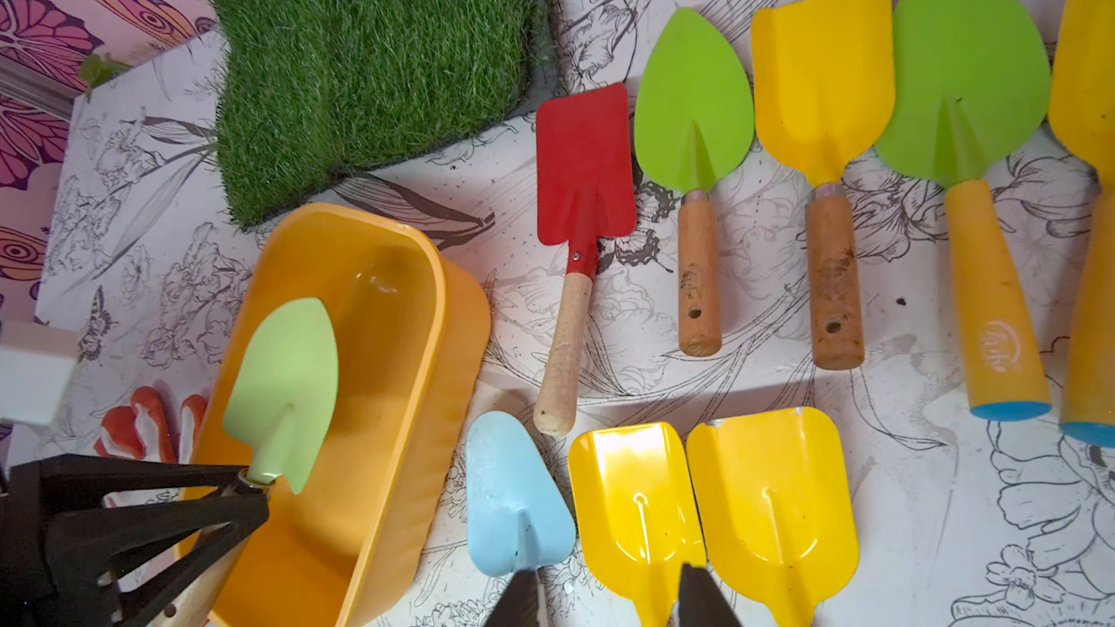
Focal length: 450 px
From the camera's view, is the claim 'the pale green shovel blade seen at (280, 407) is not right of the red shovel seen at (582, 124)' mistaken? No
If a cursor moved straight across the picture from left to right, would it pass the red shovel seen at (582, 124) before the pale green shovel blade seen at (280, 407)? No
